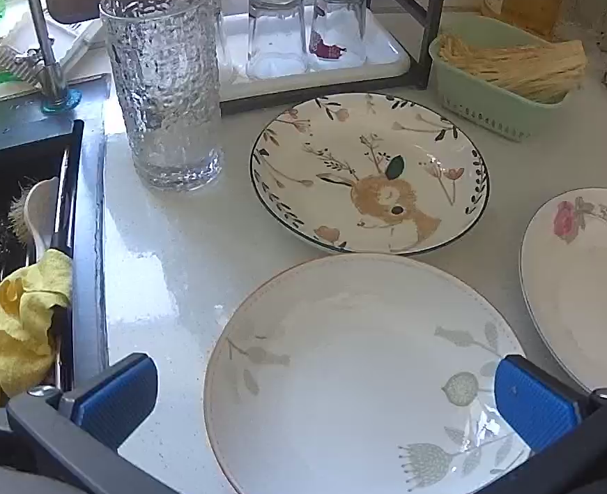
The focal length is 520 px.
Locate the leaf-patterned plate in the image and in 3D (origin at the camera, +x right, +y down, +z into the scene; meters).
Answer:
[364,379], at (0.036, 0.080, 0.309)

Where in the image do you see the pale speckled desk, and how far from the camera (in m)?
(162,261), 0.368 m

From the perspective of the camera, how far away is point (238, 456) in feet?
0.84

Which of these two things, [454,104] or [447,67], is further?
[454,104]

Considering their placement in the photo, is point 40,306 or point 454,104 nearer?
point 40,306

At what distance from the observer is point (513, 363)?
0.12 m

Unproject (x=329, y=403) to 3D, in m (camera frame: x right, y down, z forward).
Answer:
(0.015, 0.092, 0.299)

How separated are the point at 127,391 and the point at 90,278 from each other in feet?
0.85

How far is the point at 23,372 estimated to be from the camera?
35.5 cm

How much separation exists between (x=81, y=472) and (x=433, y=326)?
276mm

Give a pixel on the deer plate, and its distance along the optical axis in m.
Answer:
(371, 174), 0.417 m

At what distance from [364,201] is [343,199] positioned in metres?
0.02

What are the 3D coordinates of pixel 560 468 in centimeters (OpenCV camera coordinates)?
(3.9, 3.4, 6.7)

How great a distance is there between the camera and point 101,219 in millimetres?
392

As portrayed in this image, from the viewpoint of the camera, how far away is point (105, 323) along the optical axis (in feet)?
1.10

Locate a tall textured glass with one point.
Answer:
(165, 79)

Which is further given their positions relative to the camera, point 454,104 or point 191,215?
point 454,104

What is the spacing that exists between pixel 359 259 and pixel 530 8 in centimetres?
43.4

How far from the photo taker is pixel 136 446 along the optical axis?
283 mm

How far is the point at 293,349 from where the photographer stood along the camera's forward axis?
316 mm

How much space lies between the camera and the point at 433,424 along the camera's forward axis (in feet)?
0.95
